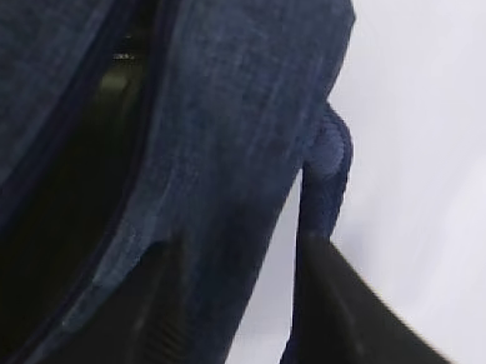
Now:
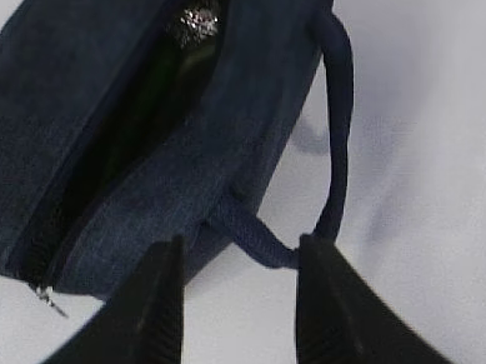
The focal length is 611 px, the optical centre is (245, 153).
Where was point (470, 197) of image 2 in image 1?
[430, 255]
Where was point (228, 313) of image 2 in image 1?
out of view
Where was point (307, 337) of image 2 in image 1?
on the gripper
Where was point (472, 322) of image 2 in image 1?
out of view
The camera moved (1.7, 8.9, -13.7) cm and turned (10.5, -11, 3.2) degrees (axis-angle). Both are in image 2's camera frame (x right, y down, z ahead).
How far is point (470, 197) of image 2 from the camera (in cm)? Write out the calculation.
In image 1: (430, 255)
Lens distortion: small
Without the rotation = (430, 255) rotated by (-10.5, 11, -3.2) degrees = (591, 374)
Disparity in y = 374 - 197 = 177 px
Pixels from centre = 374 - 153 = 221 px
Depth = (focal length · move down - pixels from centre · move ahead) / disparity = (611 · 8.9 - 221 · (-13.7)) / 177 = (5437.9 - (-3027.7)) / 177 = 8465.6 / 177 = 47.8 cm
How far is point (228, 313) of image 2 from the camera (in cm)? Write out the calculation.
In image 1: out of view, so can't triangulate
Depth ≈ 43.4 cm
